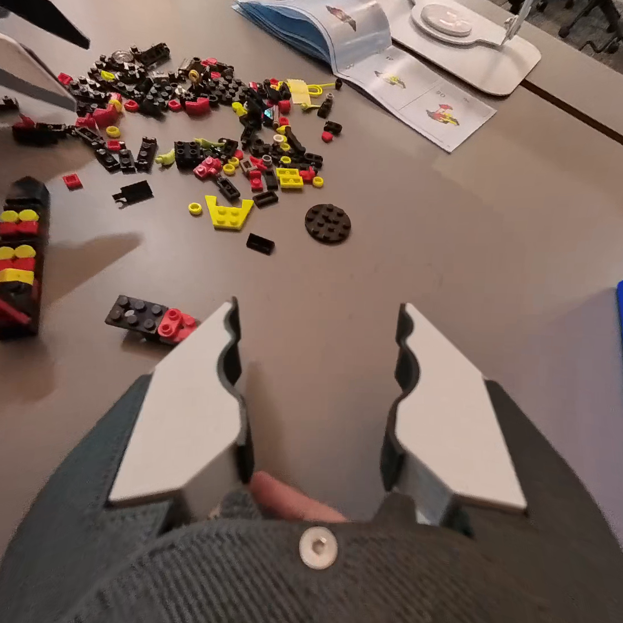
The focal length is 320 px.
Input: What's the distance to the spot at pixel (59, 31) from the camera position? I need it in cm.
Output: 20.1
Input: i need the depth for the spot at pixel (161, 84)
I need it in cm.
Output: 25.8
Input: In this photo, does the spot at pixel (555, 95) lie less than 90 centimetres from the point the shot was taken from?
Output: Yep.
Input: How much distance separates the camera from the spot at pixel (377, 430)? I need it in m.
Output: 0.161
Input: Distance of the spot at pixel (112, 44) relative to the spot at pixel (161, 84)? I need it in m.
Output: 0.068
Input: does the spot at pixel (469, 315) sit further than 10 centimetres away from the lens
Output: Yep.
